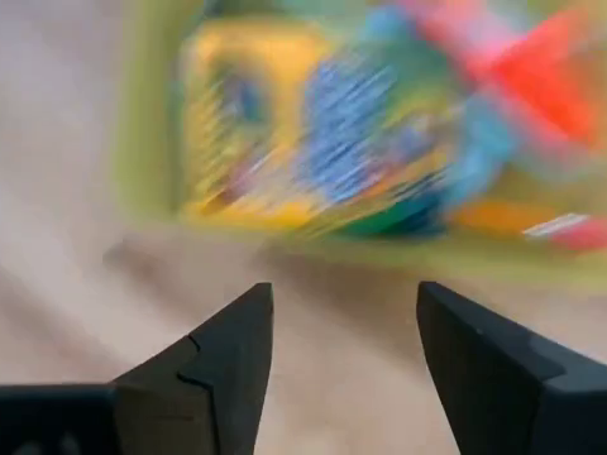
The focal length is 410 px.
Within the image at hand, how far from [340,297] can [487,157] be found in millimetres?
91

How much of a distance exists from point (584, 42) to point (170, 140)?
19.2 cm

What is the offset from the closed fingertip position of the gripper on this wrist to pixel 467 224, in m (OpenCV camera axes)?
(0.061, -0.020, 0.073)

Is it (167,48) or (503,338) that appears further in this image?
(167,48)

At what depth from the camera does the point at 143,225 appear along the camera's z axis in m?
0.210

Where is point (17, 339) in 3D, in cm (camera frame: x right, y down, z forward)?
(-15.7, 6.2, 22.6)

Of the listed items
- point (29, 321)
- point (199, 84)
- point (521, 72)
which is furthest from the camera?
point (29, 321)

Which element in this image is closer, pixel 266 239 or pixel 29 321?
pixel 266 239

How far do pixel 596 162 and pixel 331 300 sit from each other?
130mm

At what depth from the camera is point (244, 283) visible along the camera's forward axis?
202mm

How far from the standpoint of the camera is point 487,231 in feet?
0.593

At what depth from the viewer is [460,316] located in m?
0.082

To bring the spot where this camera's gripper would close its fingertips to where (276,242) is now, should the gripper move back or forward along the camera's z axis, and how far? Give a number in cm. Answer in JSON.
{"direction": "forward", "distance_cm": 8.9}

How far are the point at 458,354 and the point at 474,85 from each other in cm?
13.8

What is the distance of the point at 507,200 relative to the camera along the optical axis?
17.8cm

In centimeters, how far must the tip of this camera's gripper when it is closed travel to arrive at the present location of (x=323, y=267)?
8.6

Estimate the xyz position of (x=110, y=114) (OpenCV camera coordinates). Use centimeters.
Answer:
(-9.8, -5.8, 21.0)

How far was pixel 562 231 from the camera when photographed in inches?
6.90

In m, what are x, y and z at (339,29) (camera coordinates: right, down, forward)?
(0.017, -0.090, 0.186)

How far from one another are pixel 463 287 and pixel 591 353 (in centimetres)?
6.1

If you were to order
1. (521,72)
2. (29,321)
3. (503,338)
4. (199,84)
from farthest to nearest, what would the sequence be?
1. (29,321)
2. (199,84)
3. (521,72)
4. (503,338)

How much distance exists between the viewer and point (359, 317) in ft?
0.632

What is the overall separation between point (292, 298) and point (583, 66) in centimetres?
16.4

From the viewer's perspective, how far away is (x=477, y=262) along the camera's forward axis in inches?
7.17

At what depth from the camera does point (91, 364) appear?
21.8 cm

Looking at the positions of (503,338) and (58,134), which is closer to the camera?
(503,338)

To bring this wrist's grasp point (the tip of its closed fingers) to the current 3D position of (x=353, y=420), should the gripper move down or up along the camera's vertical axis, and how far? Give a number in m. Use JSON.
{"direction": "down", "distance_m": 0.074}
